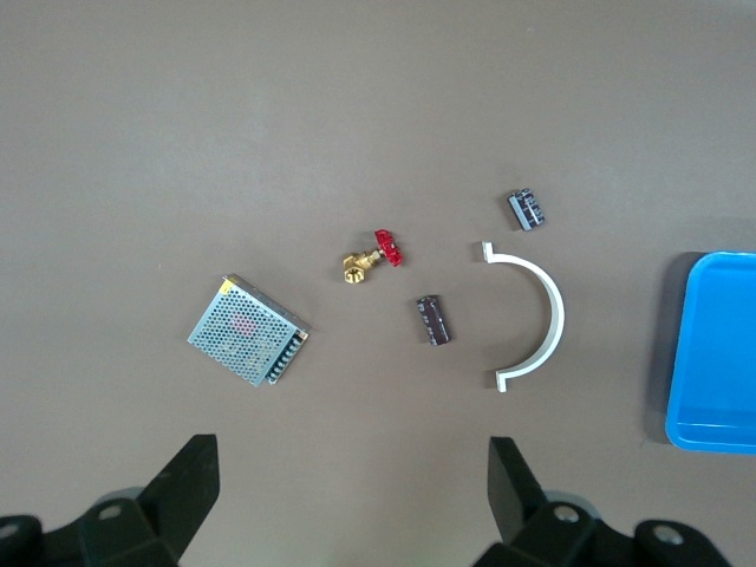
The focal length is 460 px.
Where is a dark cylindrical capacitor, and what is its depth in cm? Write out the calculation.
Pixel: (429, 306)
Edges: (426, 295), (440, 344)
Span in the image = √((440 − 426)² + (344 − 295)²) = 51 px
Real span ≈ 6.7 cm
Distance = focal length × real span ÷ span in the image = 460 × 6.7 ÷ 51 = 60.4 cm
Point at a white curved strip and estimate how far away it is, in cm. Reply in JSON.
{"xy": [539, 357], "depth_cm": 59.5}
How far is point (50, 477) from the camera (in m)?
0.668
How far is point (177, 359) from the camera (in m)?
0.635
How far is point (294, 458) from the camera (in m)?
0.654
